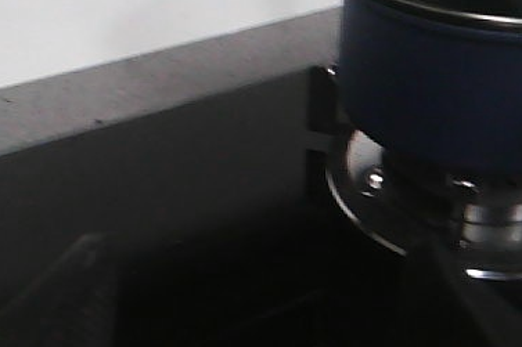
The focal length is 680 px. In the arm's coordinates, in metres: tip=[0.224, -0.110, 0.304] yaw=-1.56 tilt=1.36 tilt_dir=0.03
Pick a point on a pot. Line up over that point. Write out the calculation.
Pot: at (506, 18)
Spot straight below the gripper: below the picture
Offset right in the picture ≈ 0.098 m
Offset up in the picture ≈ 0.167 m
Picture right, in the arm's axes = (cos(yaw), sin(yaw)) = (cos(-1.56), sin(-1.56)) = (0.011, -1.000)
Picture up, in the arm's axes = (-sin(yaw), cos(yaw)) = (1.000, 0.011)
Move = offset right × picture right + offset up × picture up = 0.098 × (0.011, -1.000) + 0.167 × (1.000, 0.011) = (0.168, -0.096) m
New position = tip + move = (0.224, -0.110) + (0.168, -0.096) = (0.392, -0.206) m
Length of the move = √(0.168² + (-0.096)²) = 0.193 m
Lined up to begin with (within 0.02 m)? 0.193 ≥ 0.02, so no
